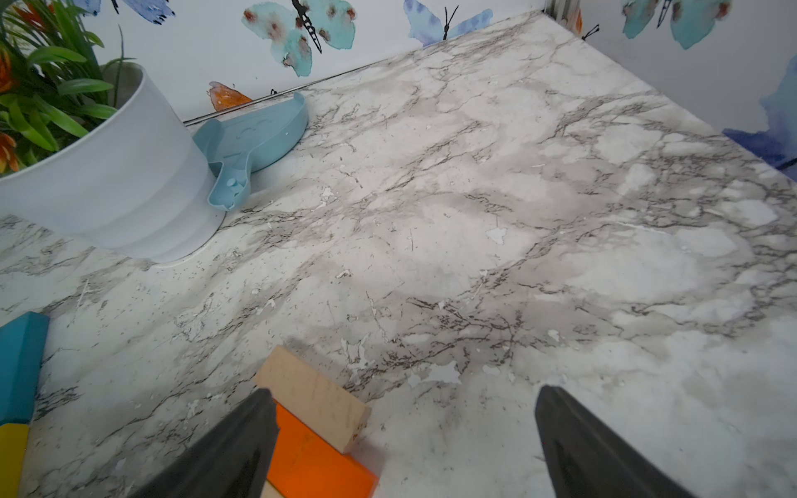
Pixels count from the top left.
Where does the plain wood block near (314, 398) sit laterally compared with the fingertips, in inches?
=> left by 2.1
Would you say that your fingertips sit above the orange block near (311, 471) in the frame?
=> yes
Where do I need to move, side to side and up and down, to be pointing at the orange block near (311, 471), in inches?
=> left by 1.9; down by 3.2
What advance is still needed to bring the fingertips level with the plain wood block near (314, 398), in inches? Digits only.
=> 2.0
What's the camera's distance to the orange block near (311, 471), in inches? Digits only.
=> 6.0
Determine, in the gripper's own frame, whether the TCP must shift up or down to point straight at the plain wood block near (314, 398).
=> down
